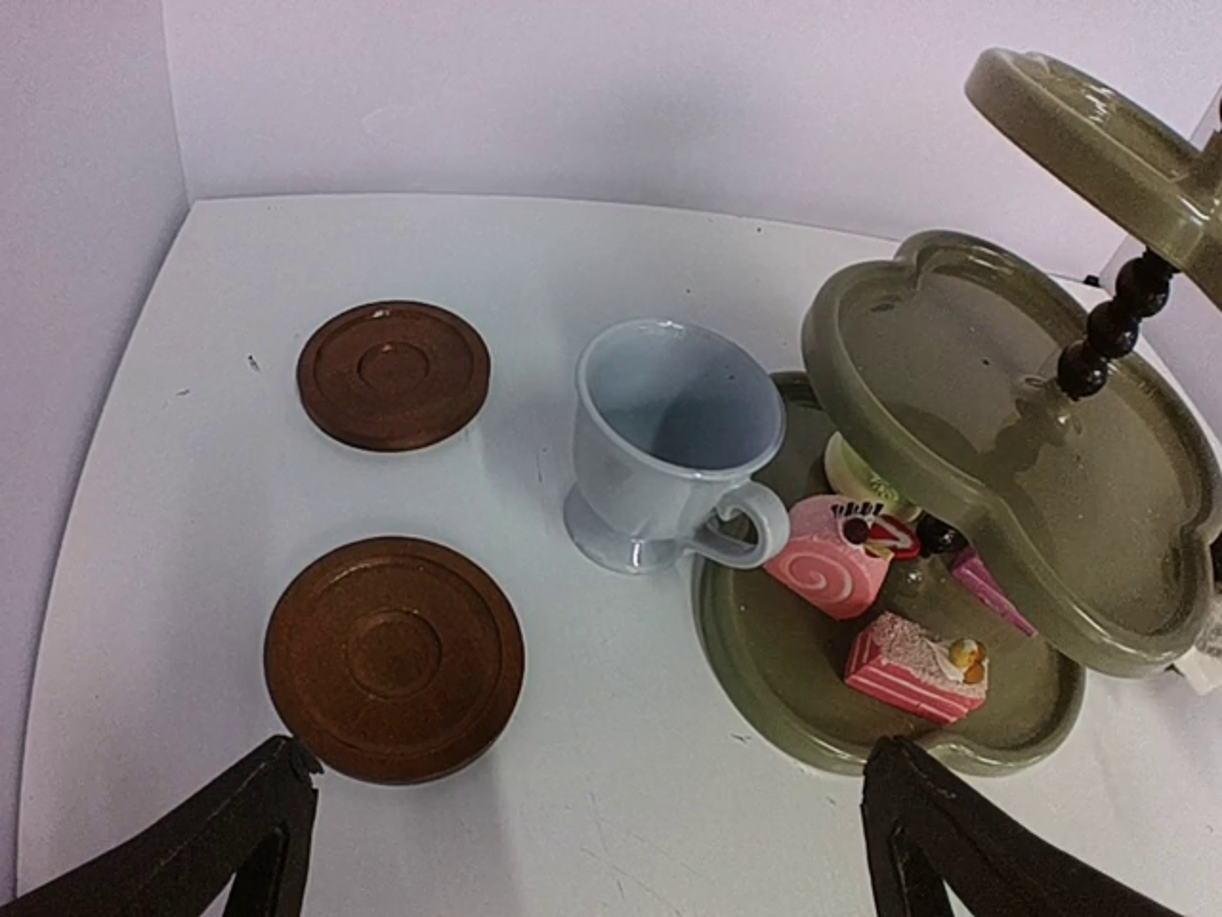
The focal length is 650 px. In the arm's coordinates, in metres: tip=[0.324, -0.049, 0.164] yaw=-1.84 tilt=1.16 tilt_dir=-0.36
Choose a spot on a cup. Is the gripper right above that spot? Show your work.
Cup: pixel (680, 415)
Spot straight below the gripper: (506, 855)
Offset right in the image ≈ 0.064 m
Offset up in the image ≈ 0.189 m
Image right, in the arm's axes = (cos(yaw), sin(yaw)) = (cos(-1.84), sin(-1.84)) = (-0.266, -0.964)
Image up, in the arm's axes = (-sin(yaw), cos(yaw)) = (0.964, -0.266)
Move = offset right × image right + offset up × image up = 0.064 × (-0.266, -0.964) + 0.189 × (0.964, -0.266) = (0.165, -0.112) m
Target = tip + move = (0.324, -0.049) + (0.165, -0.112) = (0.489, -0.161) m
Length of the move = √(0.165² + (-0.112)²) = 0.199 m
Lined up (within 0.02 m)? 0.199 ≥ 0.02, so no
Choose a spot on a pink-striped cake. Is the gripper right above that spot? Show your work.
Pink-striped cake: pixel (902, 667)
Spot straight below the gripper: (506, 855)
Offset right in the image ≈ 0.171 m
Offset up in the image ≈ 0.073 m
Image right, in the arm's axes = (cos(yaw), sin(yaw)) = (cos(-1.84), sin(-1.84)) = (-0.266, -0.964)
Image up, in the arm's axes = (-sin(yaw), cos(yaw)) = (0.964, -0.266)
Move = offset right × image right + offset up × image up = 0.171 × (-0.266, -0.964) + 0.073 × (0.964, -0.266) = (0.025, -0.184) m
Target = tip + move = (0.324, -0.049) + (0.025, -0.184) = (0.349, -0.233) m
Length of the move = √(0.025² + (-0.184)²) = 0.186 m
Lined up (within 0.02 m)? 0.186 ≥ 0.02, so no
